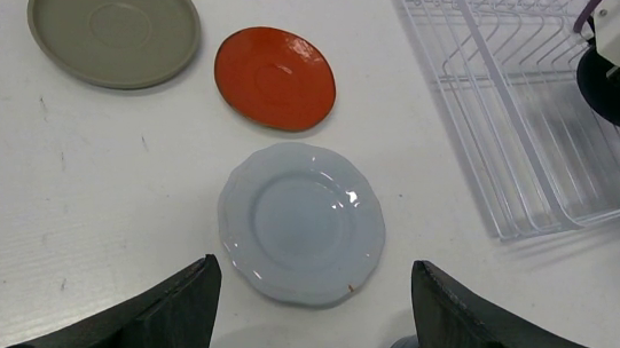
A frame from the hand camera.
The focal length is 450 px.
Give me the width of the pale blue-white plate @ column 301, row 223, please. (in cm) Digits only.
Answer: 14.8
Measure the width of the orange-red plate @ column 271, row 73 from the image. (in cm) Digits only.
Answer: 12.0
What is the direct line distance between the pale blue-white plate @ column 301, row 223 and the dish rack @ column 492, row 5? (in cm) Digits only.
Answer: 43.8
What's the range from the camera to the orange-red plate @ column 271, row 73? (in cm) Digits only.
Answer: 44.6
